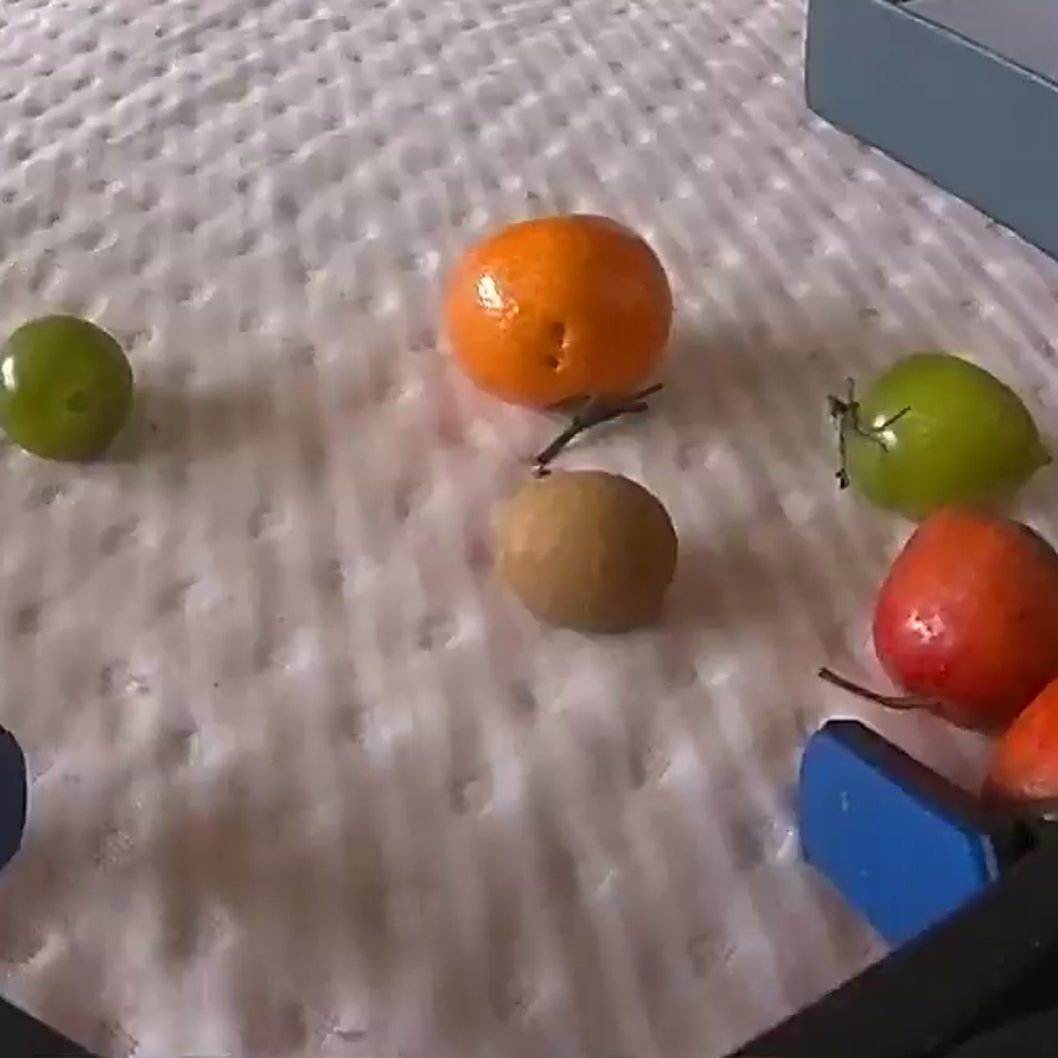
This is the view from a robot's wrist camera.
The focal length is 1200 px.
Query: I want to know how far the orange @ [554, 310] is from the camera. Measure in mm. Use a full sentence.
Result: The z-distance from the camera to the orange @ [554, 310] is 198 mm.
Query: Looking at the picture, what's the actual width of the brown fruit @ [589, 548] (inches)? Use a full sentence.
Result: In reality, the brown fruit @ [589, 548] is 1.1 in wide.
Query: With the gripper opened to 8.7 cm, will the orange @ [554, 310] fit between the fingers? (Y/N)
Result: Y
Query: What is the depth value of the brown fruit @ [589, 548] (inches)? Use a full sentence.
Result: In camera coordinates, the brown fruit @ [589, 548] has a depth of 6.7 in.
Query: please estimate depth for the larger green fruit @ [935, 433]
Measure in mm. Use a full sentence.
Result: The range from the camera to the larger green fruit @ [935, 433] is 180 mm.
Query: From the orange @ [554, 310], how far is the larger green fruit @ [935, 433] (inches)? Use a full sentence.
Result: The orange @ [554, 310] and the larger green fruit @ [935, 433] sit about 2.6 in from each other.
